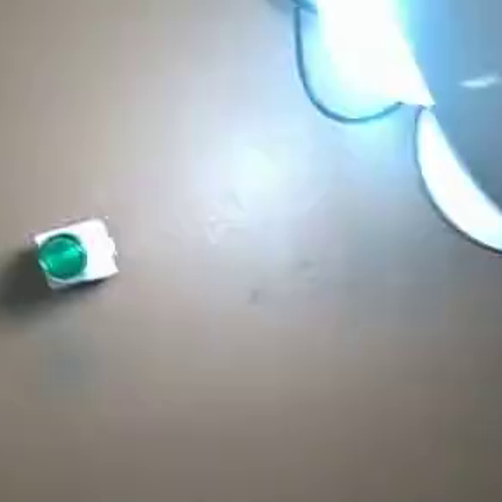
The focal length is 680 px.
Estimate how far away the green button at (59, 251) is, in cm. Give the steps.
True size ≈ 2.3 cm
Endpoints: (52, 236), (73, 278)
Size in pixels = √((73 − 52)² + (278 − 236)²) = 47 px
Distance = focal length × true size ÷ size in pixels = 680 × 2.3 ÷ 47 = 33.3 cm
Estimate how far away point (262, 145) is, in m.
0.400
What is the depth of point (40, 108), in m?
0.395
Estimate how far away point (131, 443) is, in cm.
42.6
